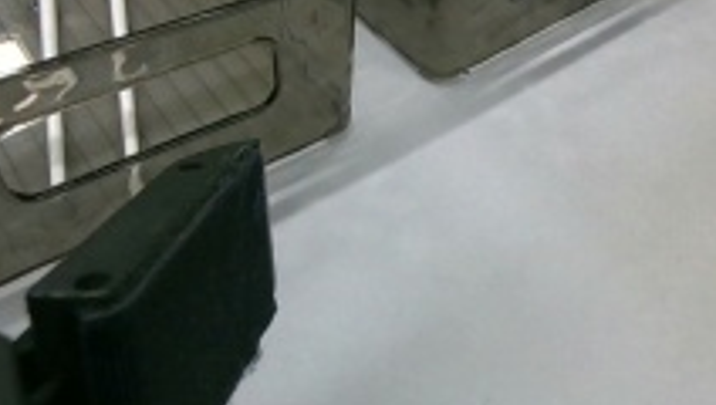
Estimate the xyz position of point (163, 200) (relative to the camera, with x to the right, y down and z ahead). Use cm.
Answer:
(-2.1, 0.0, 8.7)

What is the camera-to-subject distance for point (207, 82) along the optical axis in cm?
30.2

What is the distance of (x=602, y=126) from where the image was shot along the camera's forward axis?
29.5 centimetres

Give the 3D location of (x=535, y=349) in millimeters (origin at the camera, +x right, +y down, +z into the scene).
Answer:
(57, 47, 235)

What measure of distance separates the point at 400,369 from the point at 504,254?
0.056 metres

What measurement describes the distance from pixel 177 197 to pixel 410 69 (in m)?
0.238

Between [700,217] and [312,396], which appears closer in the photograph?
[312,396]

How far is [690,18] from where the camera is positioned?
1.121 feet

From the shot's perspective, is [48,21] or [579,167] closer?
[579,167]

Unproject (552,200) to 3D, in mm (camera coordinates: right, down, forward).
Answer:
(74, 0, 271)

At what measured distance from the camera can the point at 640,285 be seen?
0.815 ft

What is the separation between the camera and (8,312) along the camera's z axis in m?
0.244

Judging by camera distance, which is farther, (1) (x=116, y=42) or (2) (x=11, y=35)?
(2) (x=11, y=35)

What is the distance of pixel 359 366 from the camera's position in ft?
0.762

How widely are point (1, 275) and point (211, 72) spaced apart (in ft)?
0.351

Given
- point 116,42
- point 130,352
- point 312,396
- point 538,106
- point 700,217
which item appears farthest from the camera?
point 538,106

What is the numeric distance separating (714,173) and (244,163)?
0.242 meters

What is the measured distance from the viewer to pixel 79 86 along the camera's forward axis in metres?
0.207

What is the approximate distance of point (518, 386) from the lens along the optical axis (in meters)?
0.227

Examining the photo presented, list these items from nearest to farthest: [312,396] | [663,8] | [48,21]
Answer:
[312,396] < [48,21] < [663,8]

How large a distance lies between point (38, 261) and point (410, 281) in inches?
4.49

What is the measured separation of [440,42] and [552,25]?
0.242 ft

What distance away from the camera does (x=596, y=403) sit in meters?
0.224
